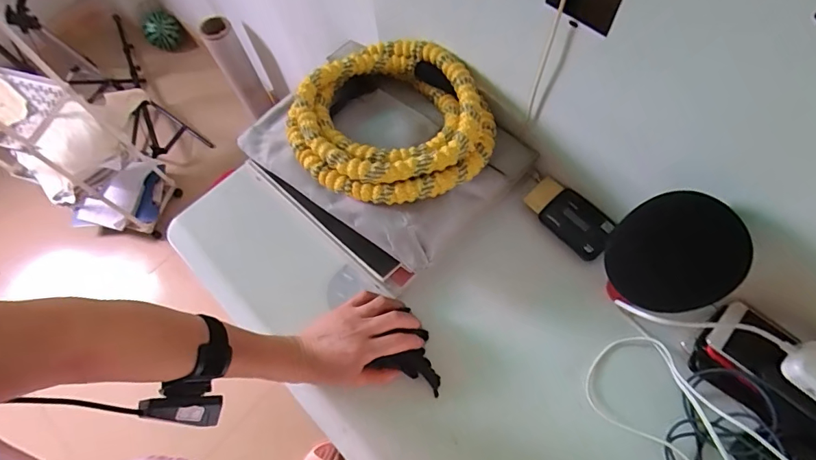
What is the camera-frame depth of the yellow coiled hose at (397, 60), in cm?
57.4
